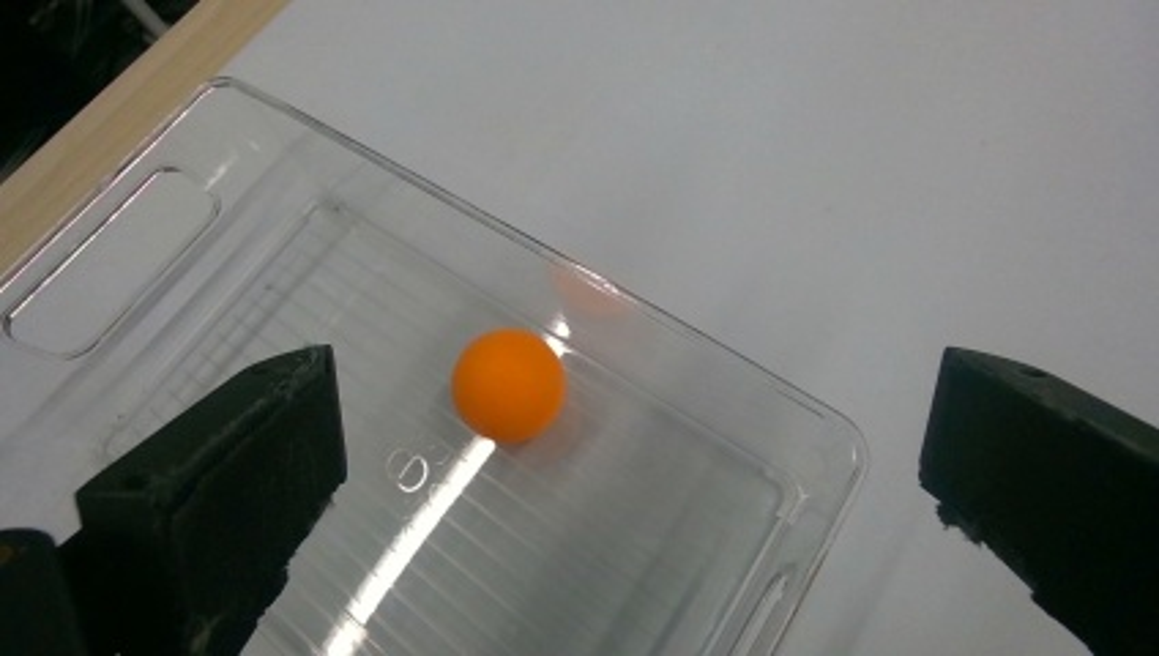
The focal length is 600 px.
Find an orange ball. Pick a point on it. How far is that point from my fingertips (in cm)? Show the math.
Where the fingertips would meet: at (630, 367), depth ≈ 11.4 cm
Orange ball: at (509, 381), depth ≈ 20.2 cm
Forward = object depth - fingertip depth = 20.2 - 11.4 = 8.8 cm
Right of the fingertips ≈ -3.3 cm
Down from the fingertips ≈ 1.0 cm
Distance = √(forward² + right² + down²) = √(8.8² + (-3.3)² + 1.0²) = 9.5 cm
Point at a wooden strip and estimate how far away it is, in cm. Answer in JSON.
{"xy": [94, 143], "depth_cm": 35.4}
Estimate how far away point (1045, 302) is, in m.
0.224
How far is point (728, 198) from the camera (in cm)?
26.1
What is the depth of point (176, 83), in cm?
36.5
